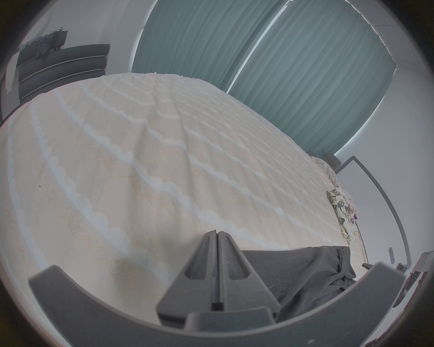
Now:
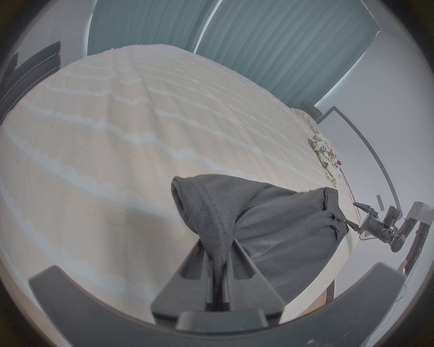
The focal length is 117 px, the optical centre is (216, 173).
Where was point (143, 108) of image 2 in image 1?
[176, 151]
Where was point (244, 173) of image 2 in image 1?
[264, 238]
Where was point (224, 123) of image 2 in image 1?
[251, 178]
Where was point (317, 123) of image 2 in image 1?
[336, 172]
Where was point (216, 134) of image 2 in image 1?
[243, 191]
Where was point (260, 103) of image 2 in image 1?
[284, 153]
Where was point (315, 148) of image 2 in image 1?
[333, 203]
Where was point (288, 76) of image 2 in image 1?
[310, 124]
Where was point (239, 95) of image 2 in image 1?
[265, 144]
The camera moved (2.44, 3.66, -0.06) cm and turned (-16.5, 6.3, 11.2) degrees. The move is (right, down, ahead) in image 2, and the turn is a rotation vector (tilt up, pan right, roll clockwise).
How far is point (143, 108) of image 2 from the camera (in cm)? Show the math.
Match in image 1: (176, 151)
Lens distortion: too large to triangulate
Depth by eye ≈ 15.8 cm
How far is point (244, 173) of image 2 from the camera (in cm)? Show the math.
Match in image 1: (264, 238)
Lens distortion: too large to triangulate
Depth by eye ≈ 18.8 cm
